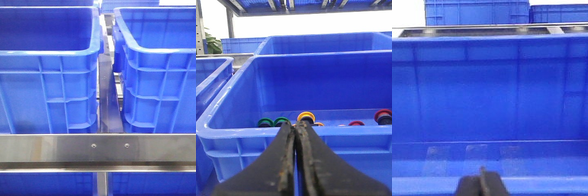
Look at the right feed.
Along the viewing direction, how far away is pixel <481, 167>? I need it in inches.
18.8 inches.
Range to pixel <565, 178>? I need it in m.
0.215 metres.
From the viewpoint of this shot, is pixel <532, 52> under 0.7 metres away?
Yes.
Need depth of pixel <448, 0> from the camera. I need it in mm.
1418 millimetres.
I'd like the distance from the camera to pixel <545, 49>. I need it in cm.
48.9 centimetres.
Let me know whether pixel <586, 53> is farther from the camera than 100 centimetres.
No.
